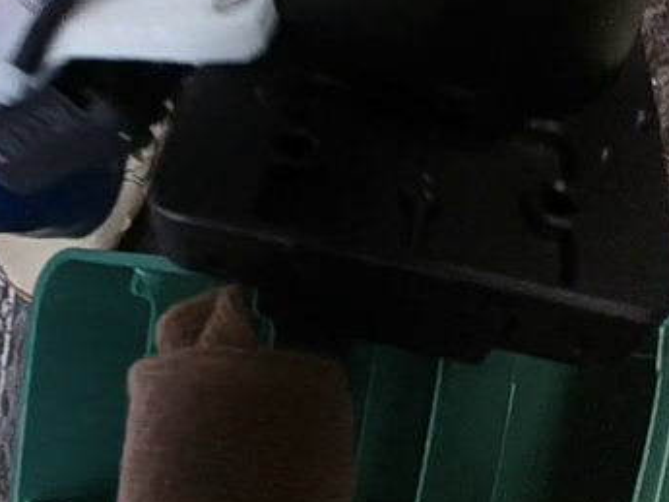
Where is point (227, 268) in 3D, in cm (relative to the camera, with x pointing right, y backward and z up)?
(-1.2, -7.7, -0.2)

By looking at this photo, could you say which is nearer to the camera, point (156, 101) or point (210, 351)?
point (210, 351)

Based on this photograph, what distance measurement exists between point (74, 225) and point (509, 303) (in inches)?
12.32

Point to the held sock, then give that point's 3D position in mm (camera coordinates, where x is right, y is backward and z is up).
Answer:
[227,481], at (-12, -72, -26)

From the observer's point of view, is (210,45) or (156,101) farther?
(156,101)

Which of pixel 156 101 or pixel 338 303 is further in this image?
pixel 156 101

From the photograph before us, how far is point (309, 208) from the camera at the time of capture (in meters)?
0.073

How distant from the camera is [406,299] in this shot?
0.245ft

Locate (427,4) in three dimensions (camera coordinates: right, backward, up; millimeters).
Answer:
(11, -68, 26)

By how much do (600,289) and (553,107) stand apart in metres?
0.025

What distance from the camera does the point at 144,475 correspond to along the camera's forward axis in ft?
0.241

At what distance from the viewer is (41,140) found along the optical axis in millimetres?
120

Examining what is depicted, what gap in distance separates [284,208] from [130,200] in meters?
0.288

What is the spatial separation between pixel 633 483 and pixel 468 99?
17.3 cm

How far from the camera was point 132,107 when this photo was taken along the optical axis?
114mm

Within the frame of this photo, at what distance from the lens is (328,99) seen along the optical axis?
82 millimetres

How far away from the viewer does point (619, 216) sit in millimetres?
76

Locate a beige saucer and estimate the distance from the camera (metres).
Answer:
(18, 258), 0.391 metres

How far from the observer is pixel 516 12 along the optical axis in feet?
0.222
